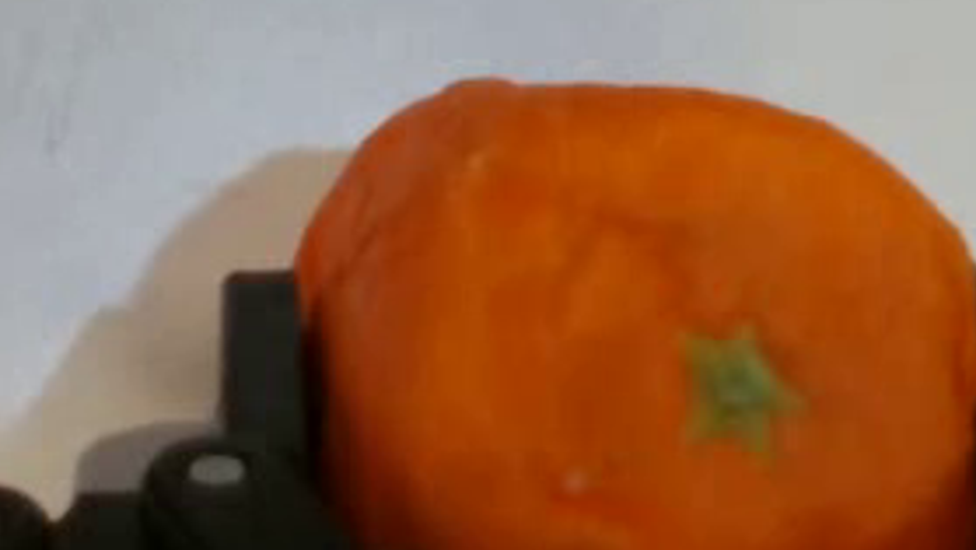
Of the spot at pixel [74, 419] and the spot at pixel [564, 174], the spot at pixel [74, 419] is lower.
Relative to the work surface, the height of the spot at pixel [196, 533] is 4.4 inches.
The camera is 9.5 inches above the work surface.
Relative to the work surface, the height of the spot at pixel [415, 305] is 3.5 inches.
